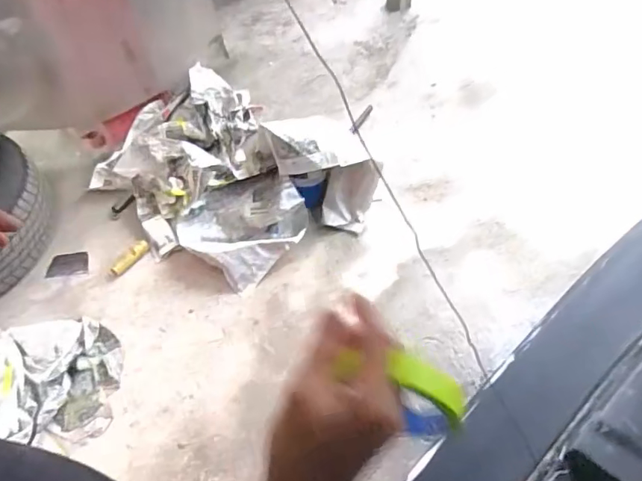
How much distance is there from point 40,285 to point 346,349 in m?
1.561

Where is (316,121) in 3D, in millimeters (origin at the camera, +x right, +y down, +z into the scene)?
(-15, -422, 1727)

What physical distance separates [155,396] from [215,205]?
2.269 ft

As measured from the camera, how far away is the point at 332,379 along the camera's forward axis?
30.7 centimetres

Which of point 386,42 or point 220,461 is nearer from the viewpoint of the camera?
point 220,461

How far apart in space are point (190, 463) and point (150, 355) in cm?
35.2

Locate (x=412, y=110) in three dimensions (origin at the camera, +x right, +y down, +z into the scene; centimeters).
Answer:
(41.3, -58.5, 220.2)

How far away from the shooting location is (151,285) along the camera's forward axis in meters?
1.566

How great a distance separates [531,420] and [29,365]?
1283mm

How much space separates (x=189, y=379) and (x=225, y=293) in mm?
289

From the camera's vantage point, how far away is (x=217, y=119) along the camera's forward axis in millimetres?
1888

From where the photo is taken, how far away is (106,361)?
139.3cm

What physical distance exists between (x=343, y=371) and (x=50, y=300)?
4.973ft

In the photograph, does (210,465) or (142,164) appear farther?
(142,164)

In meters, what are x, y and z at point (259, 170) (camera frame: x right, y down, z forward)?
(-0.226, -0.256, 1.786)

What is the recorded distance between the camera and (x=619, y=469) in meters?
0.519

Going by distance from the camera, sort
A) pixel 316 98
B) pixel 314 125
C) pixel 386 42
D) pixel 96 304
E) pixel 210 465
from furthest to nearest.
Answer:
1. pixel 386 42
2. pixel 316 98
3. pixel 314 125
4. pixel 96 304
5. pixel 210 465

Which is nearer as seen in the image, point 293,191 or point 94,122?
point 293,191

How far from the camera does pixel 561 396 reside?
1.981ft

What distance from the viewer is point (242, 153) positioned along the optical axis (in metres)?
1.951

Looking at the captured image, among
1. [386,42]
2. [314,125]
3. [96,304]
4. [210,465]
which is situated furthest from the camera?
[386,42]

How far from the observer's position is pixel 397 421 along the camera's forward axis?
11.52 inches

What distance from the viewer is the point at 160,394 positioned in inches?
53.16
